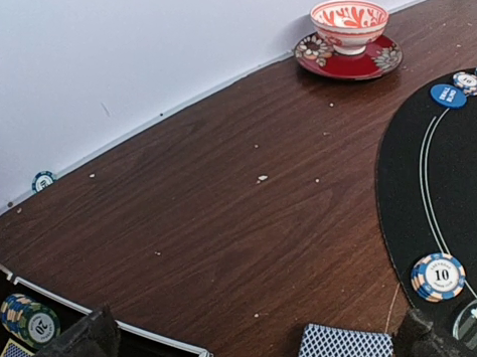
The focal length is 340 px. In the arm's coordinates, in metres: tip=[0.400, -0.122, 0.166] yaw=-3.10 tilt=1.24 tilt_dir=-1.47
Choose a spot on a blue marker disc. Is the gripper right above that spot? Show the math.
Blue marker disc: at (446, 94)
Going straight down, the gripper lands: below the picture
Gap right in the picture ≈ 0.224 m
Gap up in the picture ≈ 0.304 m
Picture right, in the arm's axes = (cos(yaw), sin(yaw)) = (cos(-3.10), sin(-3.10)) = (-0.999, -0.042)
Picture up, in the arm's axes = (-sin(yaw), cos(yaw)) = (0.042, -0.999)
Move = gap right * picture right + gap up * picture up = 0.224 * (-0.999, -0.042) + 0.304 * (0.042, -0.999) = (-0.211, -0.313) m
New position = tip + move = (0.400, -0.122) + (-0.211, -0.313) = (0.189, -0.435) m
Distance to move = sqrt((-0.211)^2 + (-0.313)^2) = 0.377 m
Lined up (within 0.02 m)? 0.377 >= 0.02, so no
